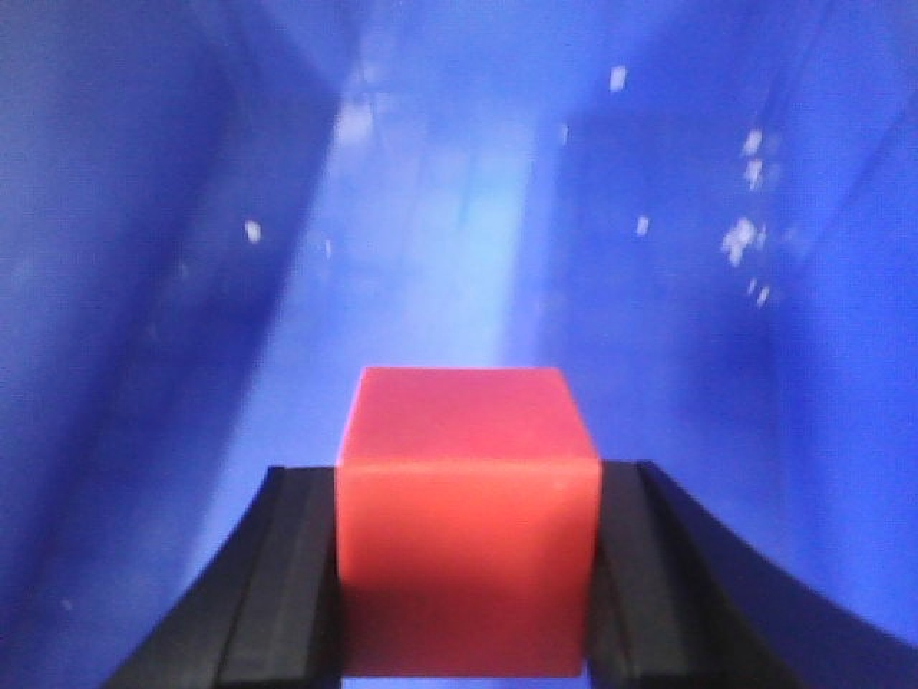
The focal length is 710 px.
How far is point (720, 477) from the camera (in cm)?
30.5
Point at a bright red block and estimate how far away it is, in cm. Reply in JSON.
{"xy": [466, 474], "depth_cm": 9.0}
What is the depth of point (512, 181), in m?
0.389
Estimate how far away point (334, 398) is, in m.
0.334
